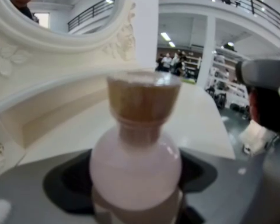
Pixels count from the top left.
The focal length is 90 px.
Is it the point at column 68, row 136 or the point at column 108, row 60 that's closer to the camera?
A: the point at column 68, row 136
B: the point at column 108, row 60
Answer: A: the point at column 68, row 136
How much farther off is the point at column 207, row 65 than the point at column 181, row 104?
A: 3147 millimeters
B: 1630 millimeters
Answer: B: 1630 millimeters
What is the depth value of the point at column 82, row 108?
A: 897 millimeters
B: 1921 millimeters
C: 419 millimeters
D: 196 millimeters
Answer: D: 196 millimeters
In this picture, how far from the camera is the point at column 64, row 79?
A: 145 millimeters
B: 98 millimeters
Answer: B: 98 millimeters
